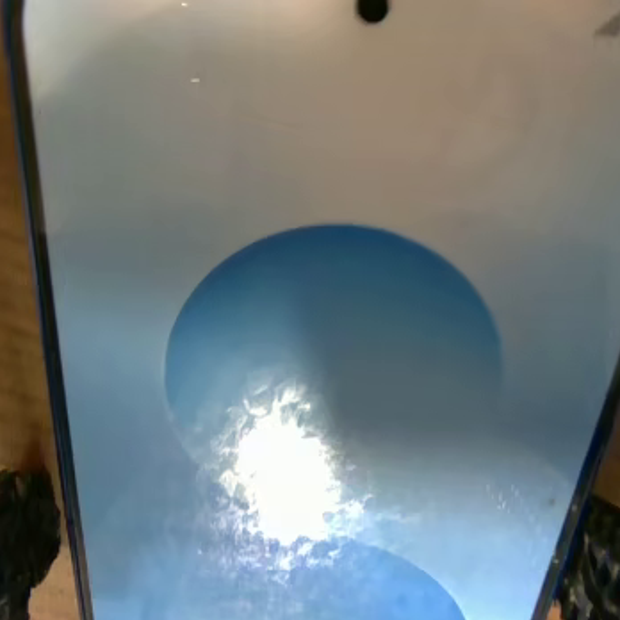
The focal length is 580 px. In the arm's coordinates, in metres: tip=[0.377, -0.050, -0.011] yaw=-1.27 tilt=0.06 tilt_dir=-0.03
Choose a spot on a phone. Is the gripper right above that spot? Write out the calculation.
Phone: pixel (360, 187)
Spot straight below the gripper: (294, 526)
Error right in the picture ≈ 0.008 m
Error up in the picture ≈ 0.055 m
Picture right, in the arm's axes = (cos(yaw), sin(yaw)) = (cos(-1.27), sin(-1.27)) = (0.296, -0.955)
Picture up, in the arm's axes = (-sin(yaw), cos(yaw)) = (0.955, 0.296)
Move = error right * picture right + error up * picture up = 0.008 * (0.296, -0.955) + 0.055 * (0.955, 0.296) = (0.055, 0.009) m
Target = tip + move = (0.377, -0.050) + (0.055, 0.009) = (0.432, -0.041) m
Length of the move = sqrt(0.055^2 + 0.009^2) = 0.056 m
Lined up (within 0.02 m)? 0.056 >= 0.02, so no
